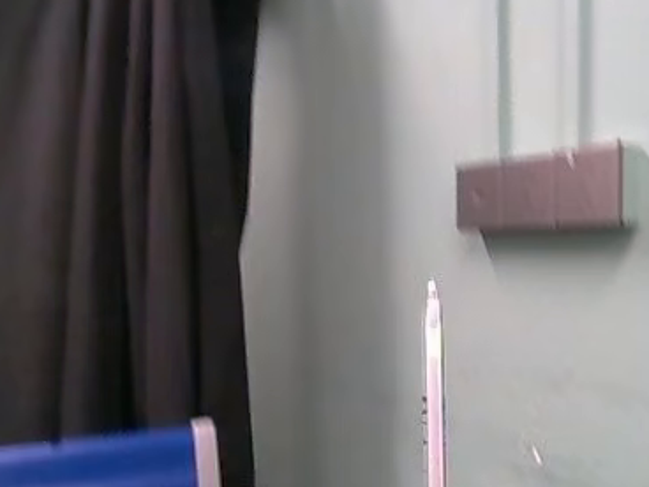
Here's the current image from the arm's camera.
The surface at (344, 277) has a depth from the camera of 50.0 inches.
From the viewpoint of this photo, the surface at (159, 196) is 42.3 inches away.
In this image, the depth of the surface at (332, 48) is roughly 51.5 inches.
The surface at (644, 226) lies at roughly 28.5 inches from the camera.
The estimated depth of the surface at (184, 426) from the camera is 41.1 inches.
